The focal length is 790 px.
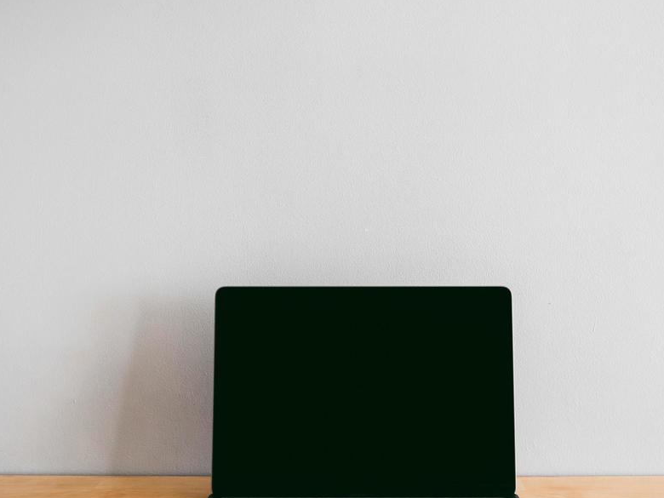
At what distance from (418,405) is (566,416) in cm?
23

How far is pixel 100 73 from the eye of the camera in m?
1.07

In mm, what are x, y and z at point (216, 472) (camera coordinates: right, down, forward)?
(-142, 276, 1010)

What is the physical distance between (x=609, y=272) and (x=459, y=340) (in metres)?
0.24

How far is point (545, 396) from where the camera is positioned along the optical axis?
1090 mm

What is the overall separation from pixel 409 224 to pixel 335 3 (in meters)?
0.31

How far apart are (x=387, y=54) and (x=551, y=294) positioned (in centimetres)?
39

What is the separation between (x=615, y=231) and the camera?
3.48 feet

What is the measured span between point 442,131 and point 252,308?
34cm

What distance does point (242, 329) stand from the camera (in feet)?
3.36

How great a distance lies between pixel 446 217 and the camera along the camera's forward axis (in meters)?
1.07

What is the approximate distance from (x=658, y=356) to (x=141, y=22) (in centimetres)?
84

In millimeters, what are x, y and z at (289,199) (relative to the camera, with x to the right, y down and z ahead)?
(-57, -68, 1081)

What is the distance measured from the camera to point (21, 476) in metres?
1.12

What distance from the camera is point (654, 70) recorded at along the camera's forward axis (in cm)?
103

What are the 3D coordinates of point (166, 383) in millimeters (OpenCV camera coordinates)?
(-227, 184, 1118)

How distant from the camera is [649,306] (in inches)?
42.1

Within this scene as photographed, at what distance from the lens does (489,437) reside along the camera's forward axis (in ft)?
3.26
